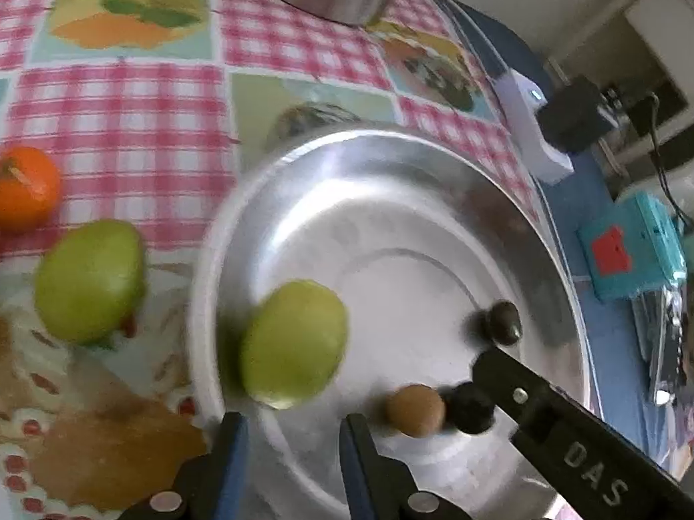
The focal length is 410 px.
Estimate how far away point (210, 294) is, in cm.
14.1
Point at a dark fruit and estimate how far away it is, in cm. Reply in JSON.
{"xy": [502, 320], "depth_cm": 21.1}
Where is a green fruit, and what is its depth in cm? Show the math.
Position in the image: (294, 339)
Opposite edges: (264, 404), (323, 286)
Apparent size = √((323 − 264)² + (404 − 286)²) = 132 px
Actual size ≈ 4.9 cm
Distance from the camera = focal length × actual size ÷ apparent size = 410 × 4.9 ÷ 132 = 15.2 cm
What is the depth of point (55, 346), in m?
0.15
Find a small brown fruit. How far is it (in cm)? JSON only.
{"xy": [413, 408], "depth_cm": 17.3}
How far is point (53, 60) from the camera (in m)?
0.18
